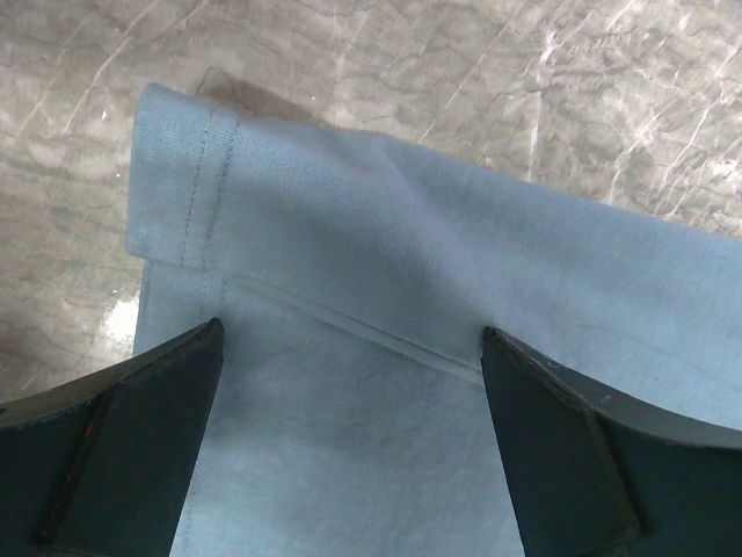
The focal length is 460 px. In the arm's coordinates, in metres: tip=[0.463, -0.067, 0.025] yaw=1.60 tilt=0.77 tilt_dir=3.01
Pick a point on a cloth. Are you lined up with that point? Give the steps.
Cloth: at (354, 258)
Where the gripper would land if lowered straight down: (348, 330)
Error right in the picture ≈ 0.001 m
Error up in the picture ≈ 0.025 m
Picture right, in the arm's axes = (cos(yaw), sin(yaw)) = (cos(1.60), sin(1.60)) = (-0.029, 1.000)
Picture up, in the arm's axes = (-sin(yaw), cos(yaw)) = (-1.000, -0.029)
Move = error right × picture right + error up × picture up = 0.001 × (-0.029, 1.000) + 0.025 × (-1.000, -0.029) = (-0.025, 0.000) m
Target = tip + move = (0.463, -0.067) + (-0.025, 0.000) = (0.438, -0.067) m
Length of the move = √((-0.025)² + 0.000²) = 0.025 m
Lined up (within 0.02 m)? 0.025 ≥ 0.02, so no
